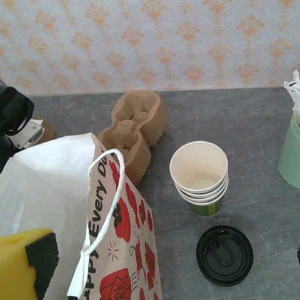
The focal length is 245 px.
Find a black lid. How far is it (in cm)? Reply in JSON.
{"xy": [224, 255], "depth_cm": 40.4}
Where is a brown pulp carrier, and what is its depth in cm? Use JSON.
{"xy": [134, 122], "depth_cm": 51.9}
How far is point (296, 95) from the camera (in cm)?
35.8
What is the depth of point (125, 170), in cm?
46.0
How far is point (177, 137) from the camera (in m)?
0.61
